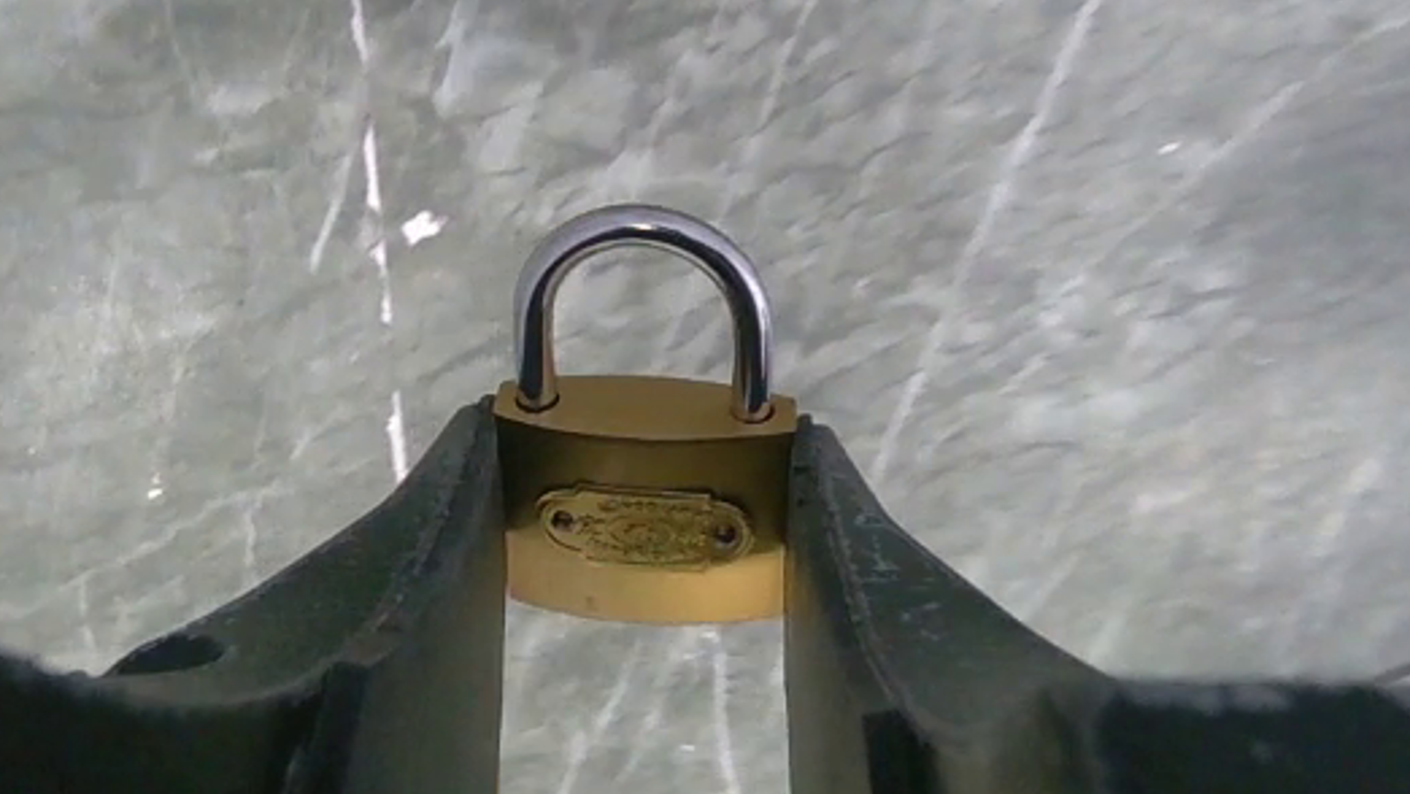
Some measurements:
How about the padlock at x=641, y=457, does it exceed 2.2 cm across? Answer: Yes.
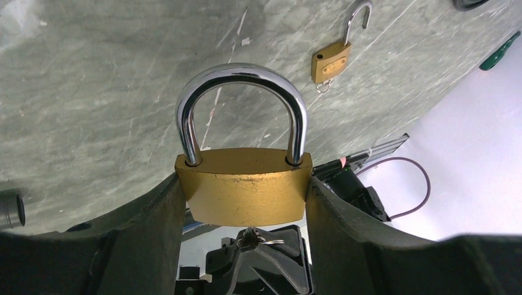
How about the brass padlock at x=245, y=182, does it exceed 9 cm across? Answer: No.
